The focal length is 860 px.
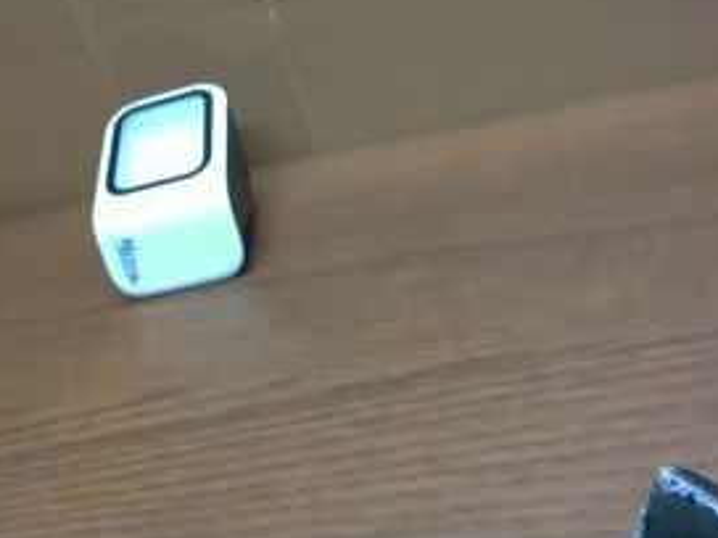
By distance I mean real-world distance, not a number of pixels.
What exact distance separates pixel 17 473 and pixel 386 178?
303mm

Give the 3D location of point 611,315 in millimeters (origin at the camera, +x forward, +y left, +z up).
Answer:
(414, -112, -20)

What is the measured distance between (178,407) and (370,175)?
0.23 meters

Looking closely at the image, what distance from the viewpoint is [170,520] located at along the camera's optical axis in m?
0.37

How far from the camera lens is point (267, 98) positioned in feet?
2.07

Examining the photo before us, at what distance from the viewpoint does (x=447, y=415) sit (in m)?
0.39

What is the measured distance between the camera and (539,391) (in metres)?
0.39

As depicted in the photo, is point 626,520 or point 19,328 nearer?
point 626,520

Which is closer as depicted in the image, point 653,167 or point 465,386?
point 465,386

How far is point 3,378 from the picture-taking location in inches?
19.63

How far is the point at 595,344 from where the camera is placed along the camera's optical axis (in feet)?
1.31

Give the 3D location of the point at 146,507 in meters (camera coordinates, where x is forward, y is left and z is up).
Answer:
(0.380, 0.095, -0.106)

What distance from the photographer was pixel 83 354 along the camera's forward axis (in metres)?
0.50

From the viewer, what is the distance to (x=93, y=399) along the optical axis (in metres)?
0.46

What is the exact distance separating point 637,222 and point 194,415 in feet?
0.81

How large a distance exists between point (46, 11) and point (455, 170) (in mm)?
326

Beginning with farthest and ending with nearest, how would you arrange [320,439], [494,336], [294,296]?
[294,296], [494,336], [320,439]

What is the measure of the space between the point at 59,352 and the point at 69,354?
11 mm

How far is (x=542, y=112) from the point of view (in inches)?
23.90

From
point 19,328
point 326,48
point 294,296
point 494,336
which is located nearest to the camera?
point 494,336

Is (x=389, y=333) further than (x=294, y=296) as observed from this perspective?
No

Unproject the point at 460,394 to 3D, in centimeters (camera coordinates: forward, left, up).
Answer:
(39.4, -4.3, -5.4)

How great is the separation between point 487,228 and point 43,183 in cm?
39.3
